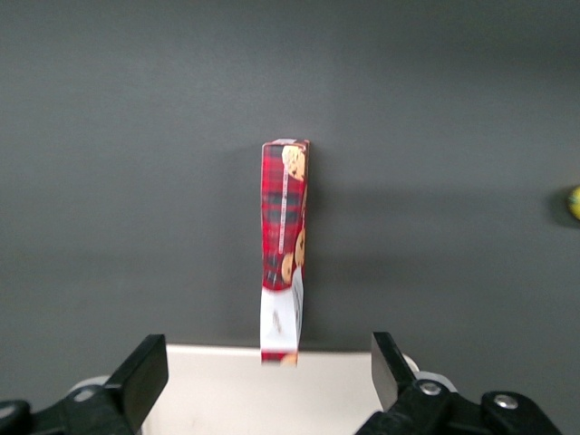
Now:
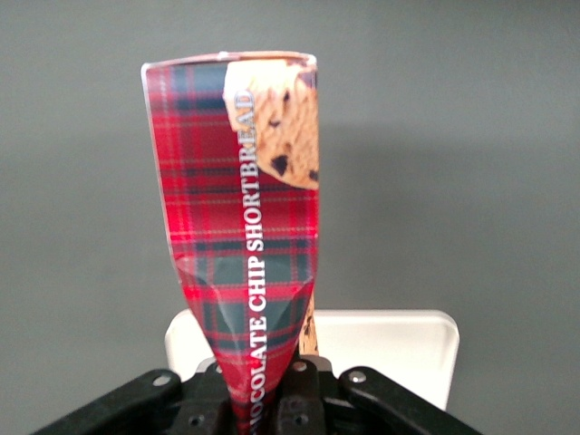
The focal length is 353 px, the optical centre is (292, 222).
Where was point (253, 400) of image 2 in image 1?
moved
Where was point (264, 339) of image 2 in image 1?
moved
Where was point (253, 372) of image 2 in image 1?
moved
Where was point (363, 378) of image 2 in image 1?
on the gripper
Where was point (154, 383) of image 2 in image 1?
on the gripper
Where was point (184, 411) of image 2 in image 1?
on the gripper
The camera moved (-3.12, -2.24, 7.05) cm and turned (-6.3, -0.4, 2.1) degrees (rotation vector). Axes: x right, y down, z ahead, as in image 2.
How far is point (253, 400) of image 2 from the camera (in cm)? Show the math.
Match in image 1: it moved, so can't triangulate
Depth: about 9.5 cm
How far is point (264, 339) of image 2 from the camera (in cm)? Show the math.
Match in image 1: it moved, so can't triangulate
Depth: about 9.1 cm
